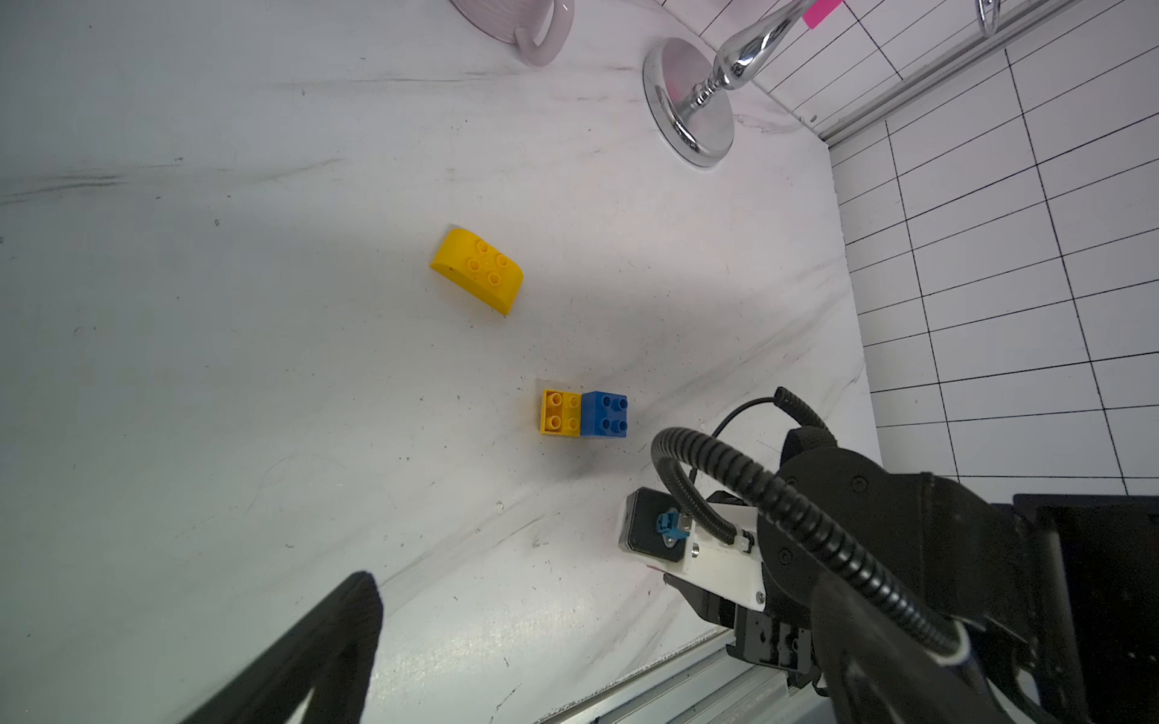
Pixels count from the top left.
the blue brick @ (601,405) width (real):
3.7 cm
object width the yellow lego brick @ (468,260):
3.5 cm
